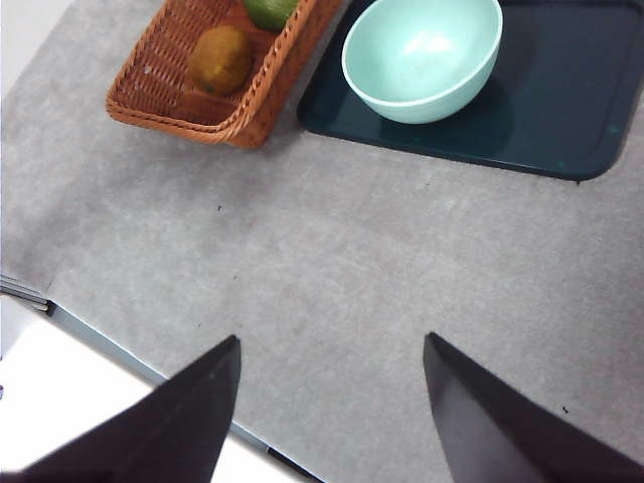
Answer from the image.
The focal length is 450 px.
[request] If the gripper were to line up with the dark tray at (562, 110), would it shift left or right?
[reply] Right.
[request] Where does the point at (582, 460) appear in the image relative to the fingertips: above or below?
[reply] Below.
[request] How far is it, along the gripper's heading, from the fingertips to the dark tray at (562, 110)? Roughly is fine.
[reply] 24 cm.
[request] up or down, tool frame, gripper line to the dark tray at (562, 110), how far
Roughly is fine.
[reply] Up 4 cm.
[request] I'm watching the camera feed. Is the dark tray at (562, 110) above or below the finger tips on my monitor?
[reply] Above.
